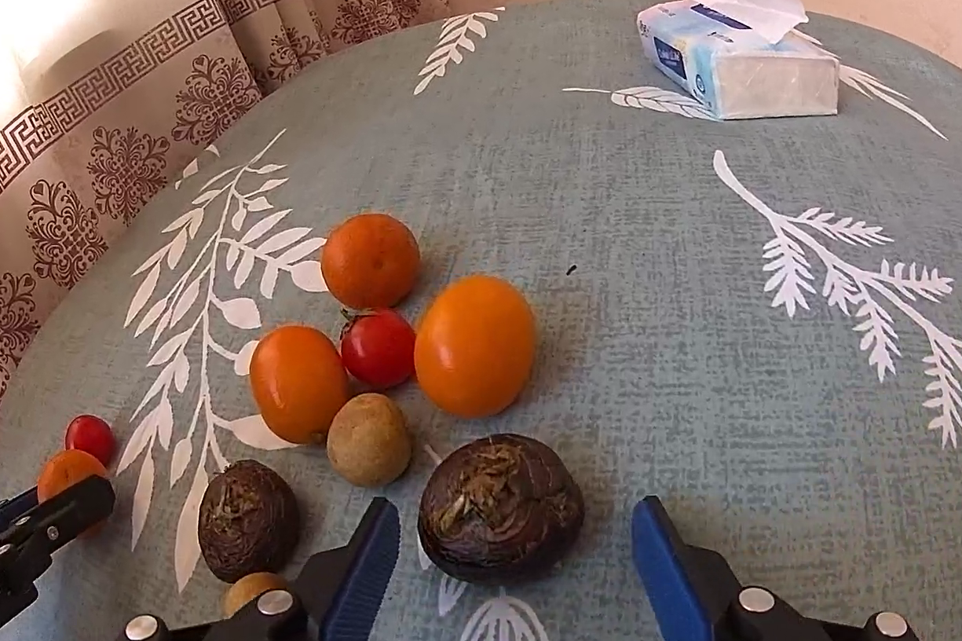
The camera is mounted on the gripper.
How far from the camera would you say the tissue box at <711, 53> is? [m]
0.195 m, roughly.
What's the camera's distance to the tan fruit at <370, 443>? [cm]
It's about 13.0 cm away.
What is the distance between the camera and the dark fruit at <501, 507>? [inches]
Roughly 4.3 in from the viewpoint.
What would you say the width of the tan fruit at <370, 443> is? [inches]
1.0 in, roughly.
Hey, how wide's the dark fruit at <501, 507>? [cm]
Just about 4.1 cm.
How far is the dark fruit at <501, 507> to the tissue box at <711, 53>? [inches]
Approximately 9.7 in.
